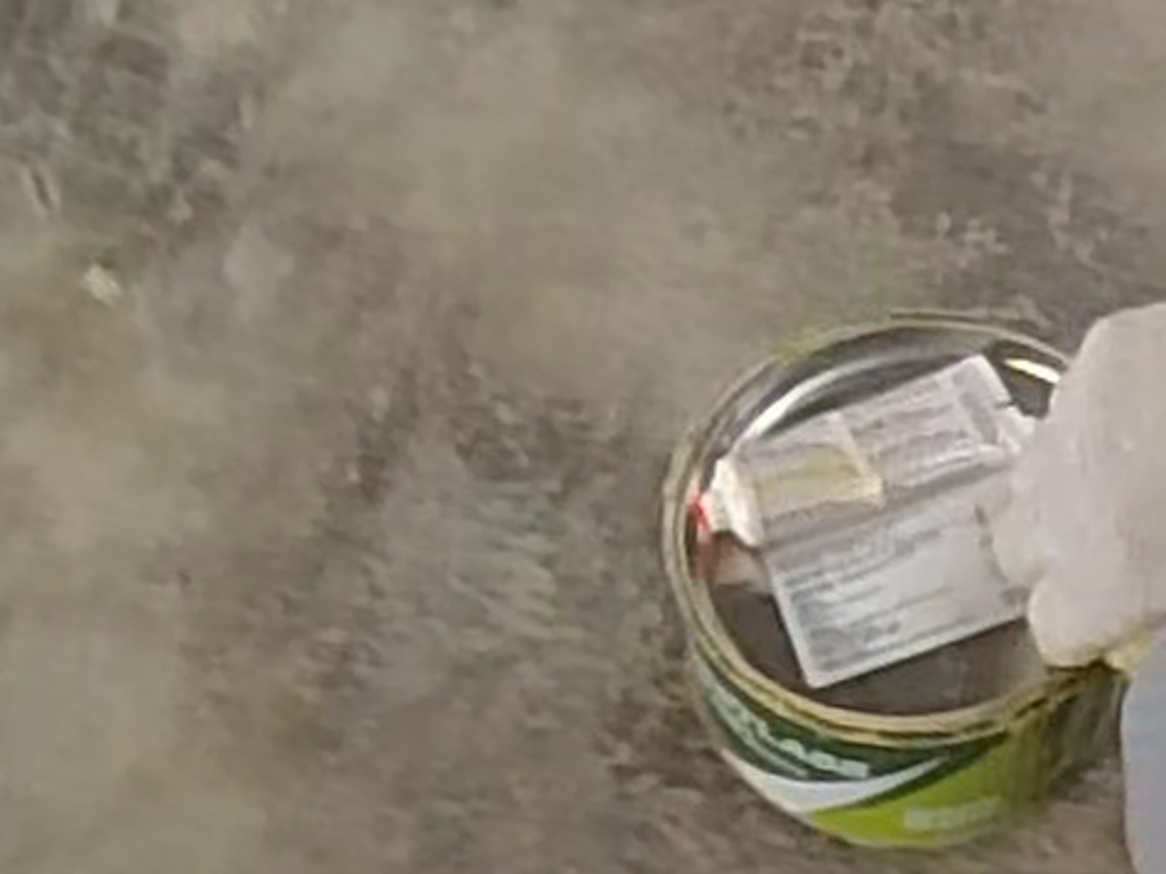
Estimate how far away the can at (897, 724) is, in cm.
64.0
